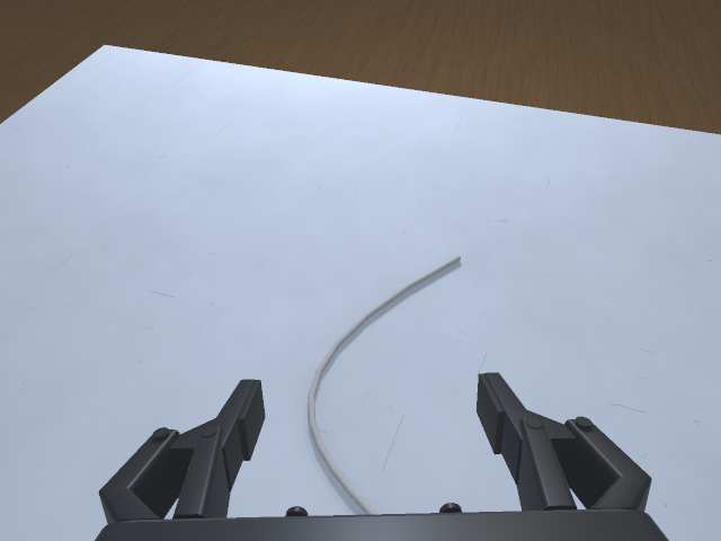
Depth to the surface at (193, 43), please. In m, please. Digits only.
2.167
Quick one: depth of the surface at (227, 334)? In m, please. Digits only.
0.268
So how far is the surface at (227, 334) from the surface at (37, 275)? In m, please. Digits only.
0.154
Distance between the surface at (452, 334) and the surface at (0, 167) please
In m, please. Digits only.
0.417
